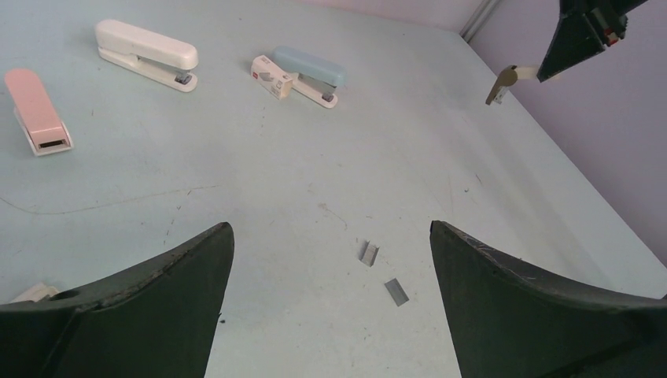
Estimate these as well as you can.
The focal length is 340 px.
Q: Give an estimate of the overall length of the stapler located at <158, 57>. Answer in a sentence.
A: End to end, the stapler located at <158, 57> spans about 4.0 in.
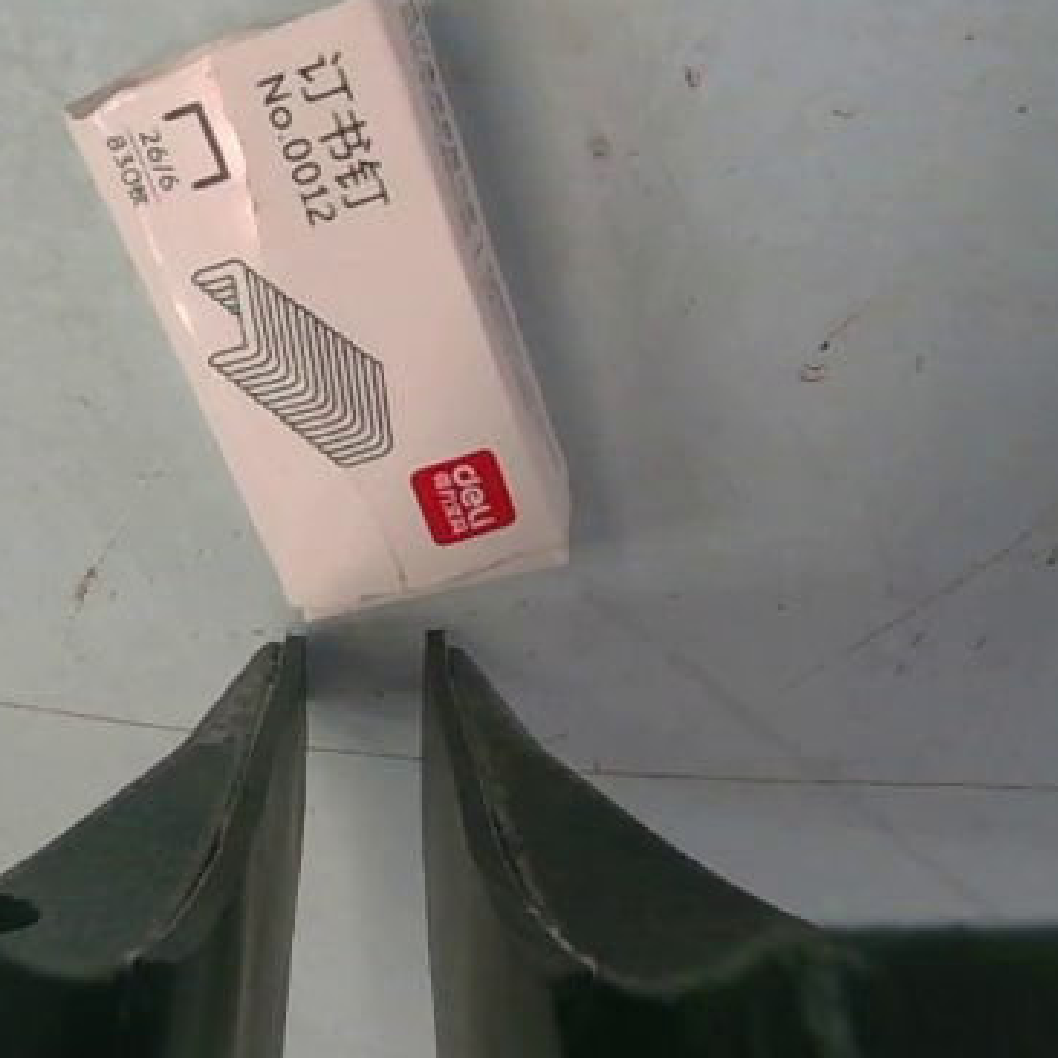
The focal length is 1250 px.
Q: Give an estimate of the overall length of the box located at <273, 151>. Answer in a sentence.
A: End to end, the box located at <273, 151> spans about 2.1 in.
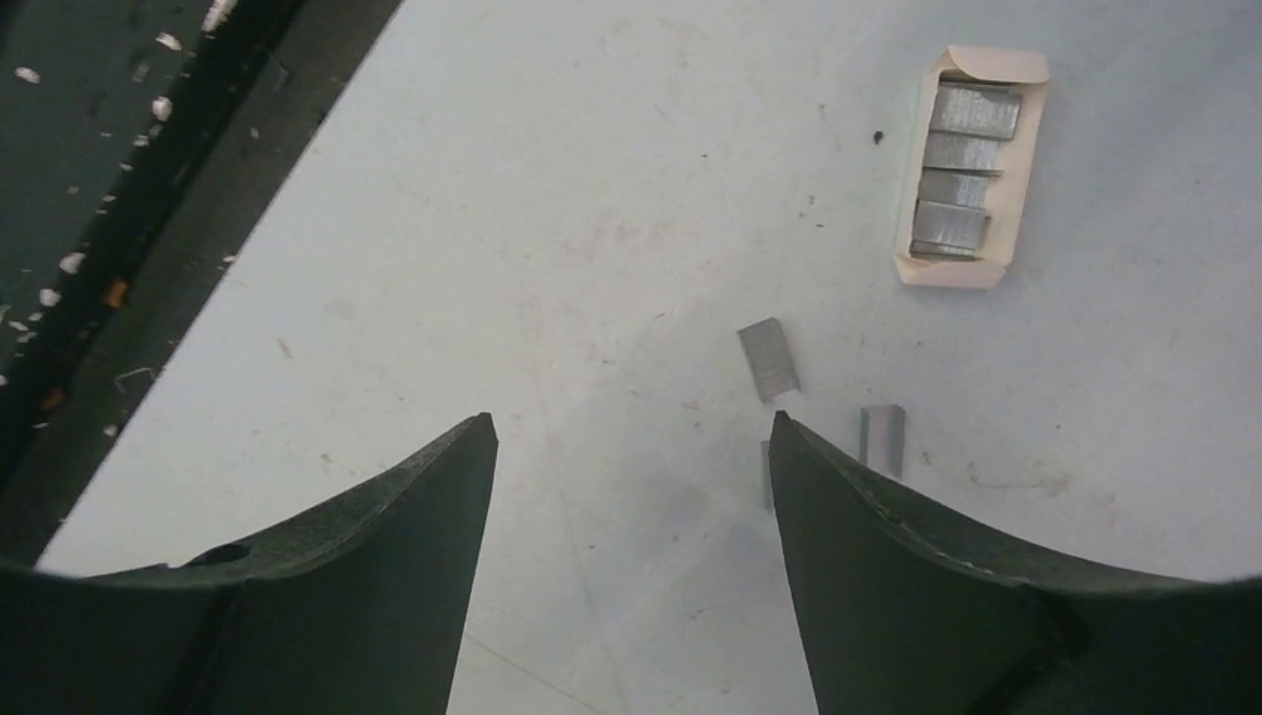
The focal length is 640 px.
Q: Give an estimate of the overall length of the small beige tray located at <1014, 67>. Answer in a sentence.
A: End to end, the small beige tray located at <1014, 67> spans about 2.6 in.
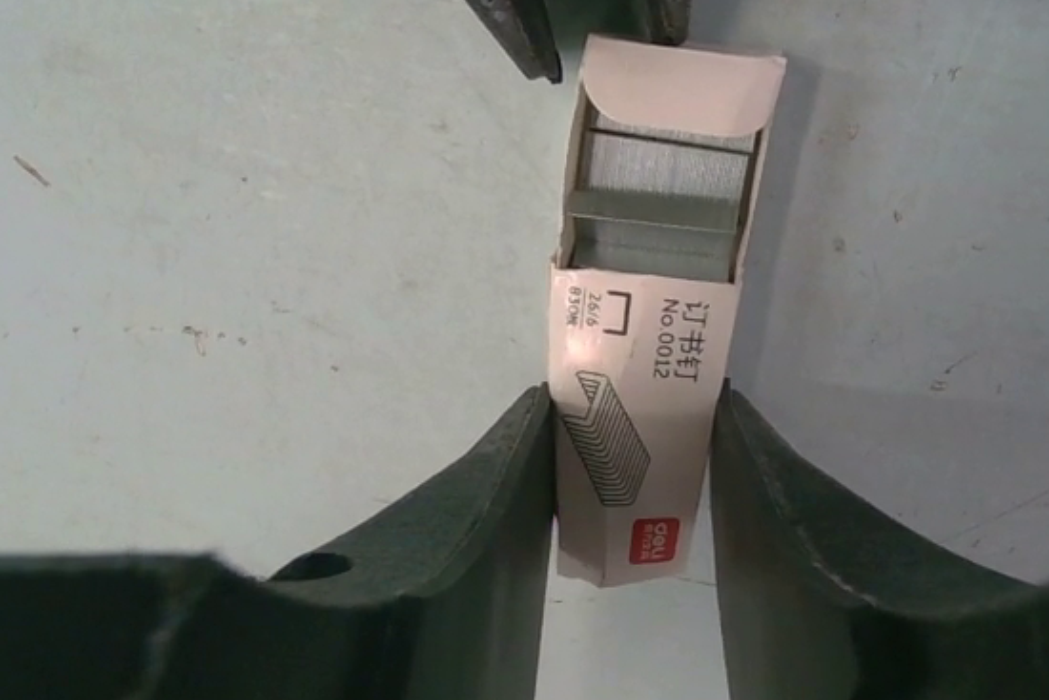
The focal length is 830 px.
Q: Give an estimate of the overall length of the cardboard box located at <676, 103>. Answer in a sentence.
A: End to end, the cardboard box located at <676, 103> spans about 3.5 in.
